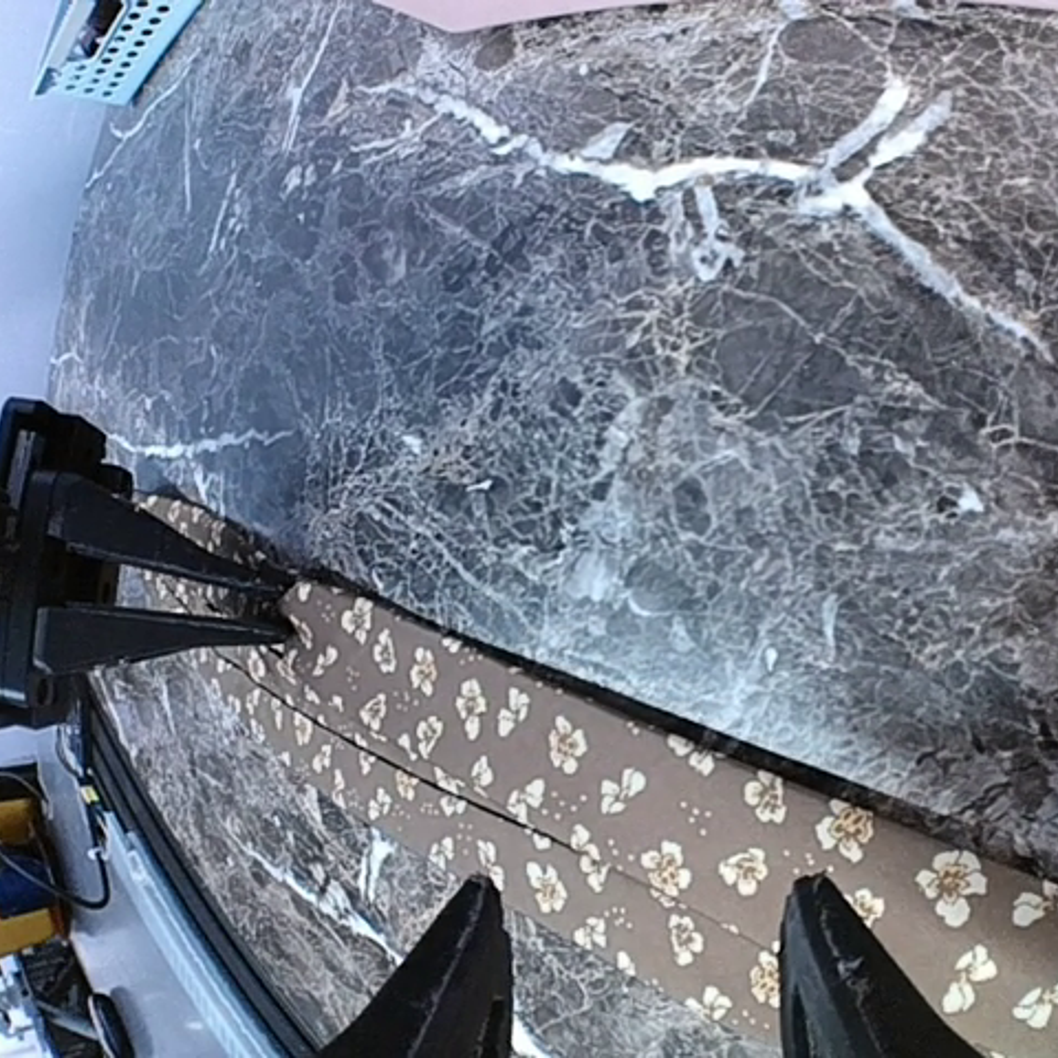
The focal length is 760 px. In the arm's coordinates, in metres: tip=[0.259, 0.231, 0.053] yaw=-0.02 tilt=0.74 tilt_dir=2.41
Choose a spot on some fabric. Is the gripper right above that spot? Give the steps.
Fabric: pixel (655, 849)
Spot straight below the gripper: (774, 824)
Error right in the image ≈ -0.025 m
Error up in the image ≈ -0.010 m
Image right, in the arm's axes = (cos(yaw), sin(yaw)) = (cos(-0.02), sin(-0.02)) = (1.000, -0.020)
Image up, in the arm's axes = (-sin(yaw), cos(yaw)) = (0.020, 1.000)
Move = error right × image right + error up × image up = -0.025 × (1.000, -0.020) + (-0.010) × (0.020, 1.000) = (-0.025, -0.009) m
Goal = tip + move = (0.259, 0.231) + (-0.025, -0.009) = (0.234, 0.222) m
Length of the move = √((-0.025)² + (-0.009)²) = 0.027 m
Lined up (within 0.02 m)? 0.027 ≥ 0.02, so no
